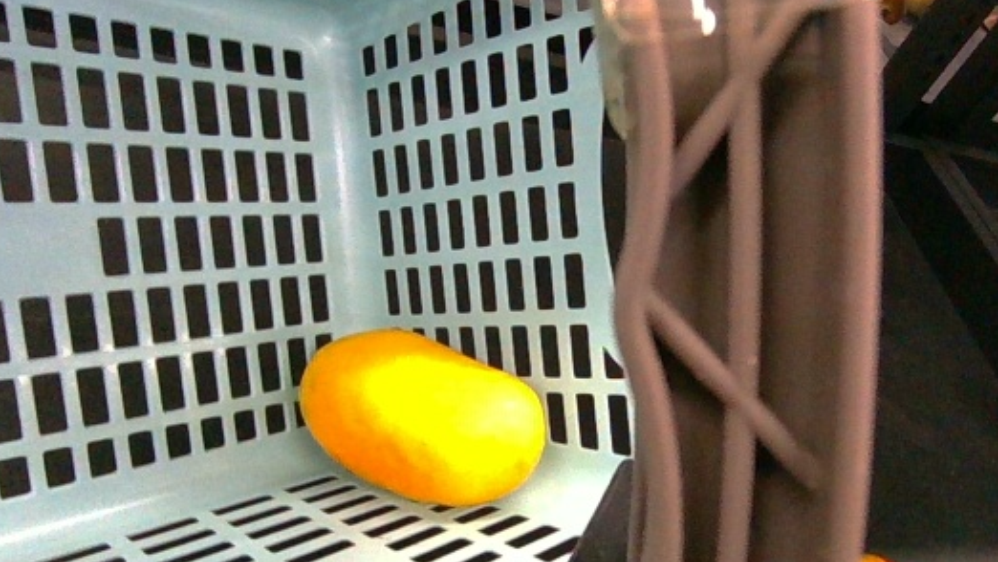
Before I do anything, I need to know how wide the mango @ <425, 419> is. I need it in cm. About 5.9 cm, judging by the image.
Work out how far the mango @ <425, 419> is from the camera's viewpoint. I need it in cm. It's 28.2 cm away.
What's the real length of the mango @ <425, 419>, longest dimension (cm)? Estimated 10.0 cm.
